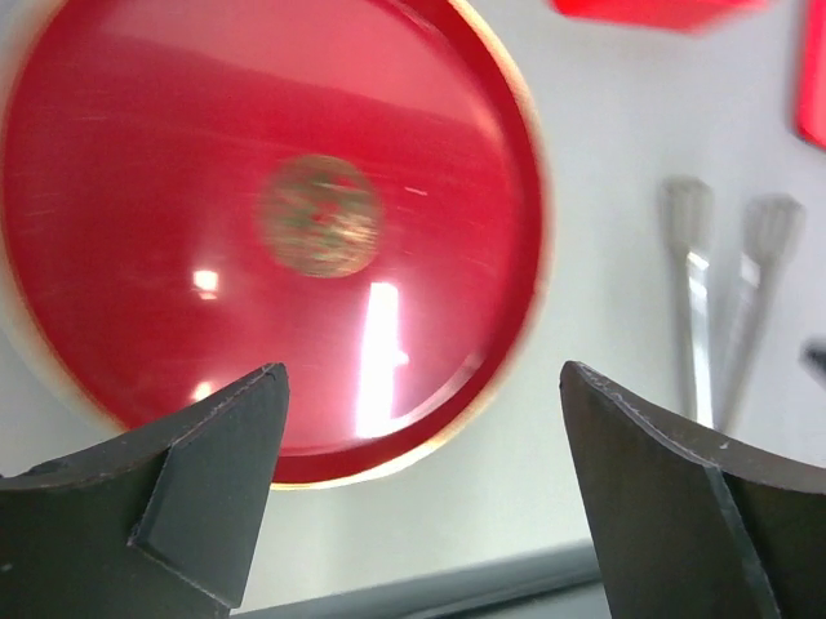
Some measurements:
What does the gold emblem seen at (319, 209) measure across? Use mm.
69 mm
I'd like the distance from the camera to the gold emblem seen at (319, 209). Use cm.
It's roughly 29.0 cm from the lens.
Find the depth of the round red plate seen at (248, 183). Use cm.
Looks like 27.3 cm.
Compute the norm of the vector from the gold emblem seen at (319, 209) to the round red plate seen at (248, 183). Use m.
I get 0.041 m.
